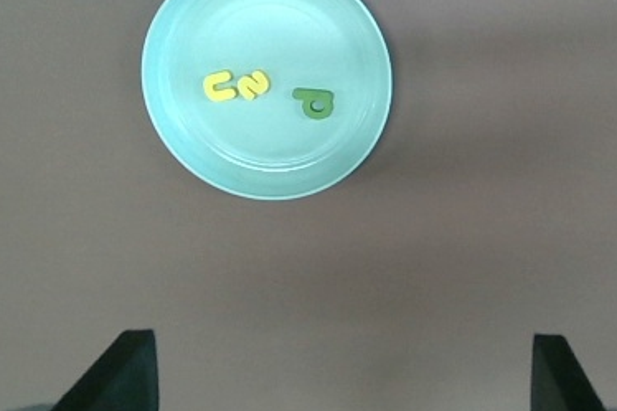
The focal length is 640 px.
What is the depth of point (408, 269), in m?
0.58
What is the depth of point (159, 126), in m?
0.52
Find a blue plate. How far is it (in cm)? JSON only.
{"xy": [266, 73], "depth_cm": 52.6}
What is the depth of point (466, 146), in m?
0.55
